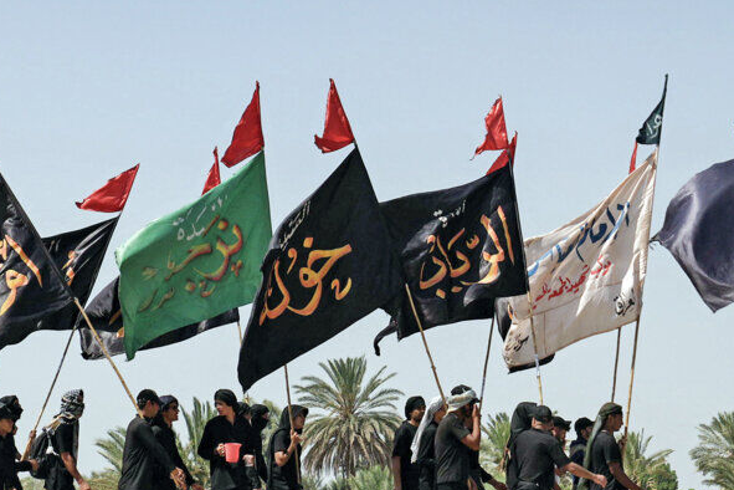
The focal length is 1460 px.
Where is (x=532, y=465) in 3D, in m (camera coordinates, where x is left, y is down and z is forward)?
(-1.45, 1.95, 13.06)

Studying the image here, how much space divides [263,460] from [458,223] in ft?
10.3

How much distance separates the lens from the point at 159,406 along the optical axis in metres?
13.1

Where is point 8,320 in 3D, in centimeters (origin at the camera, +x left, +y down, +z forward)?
(335, 70, 1343)

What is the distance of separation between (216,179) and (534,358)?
448 centimetres

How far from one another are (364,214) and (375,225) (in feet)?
0.51

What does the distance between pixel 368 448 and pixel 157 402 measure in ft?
83.4

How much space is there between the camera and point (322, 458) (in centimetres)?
3820

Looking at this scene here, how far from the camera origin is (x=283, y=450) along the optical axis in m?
13.9

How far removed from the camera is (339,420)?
125 feet

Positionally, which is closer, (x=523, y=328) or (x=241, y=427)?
(x=241, y=427)

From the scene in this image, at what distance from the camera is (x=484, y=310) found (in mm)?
14947

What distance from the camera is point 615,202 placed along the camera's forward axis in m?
15.9

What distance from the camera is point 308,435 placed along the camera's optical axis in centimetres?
3834

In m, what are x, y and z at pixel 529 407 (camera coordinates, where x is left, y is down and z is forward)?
(-1.49, 1.50, 13.68)

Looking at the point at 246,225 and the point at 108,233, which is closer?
the point at 246,225

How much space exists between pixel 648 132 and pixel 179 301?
5638 mm

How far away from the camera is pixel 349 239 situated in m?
13.7

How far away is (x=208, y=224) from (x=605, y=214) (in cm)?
459

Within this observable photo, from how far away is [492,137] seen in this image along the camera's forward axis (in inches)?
621
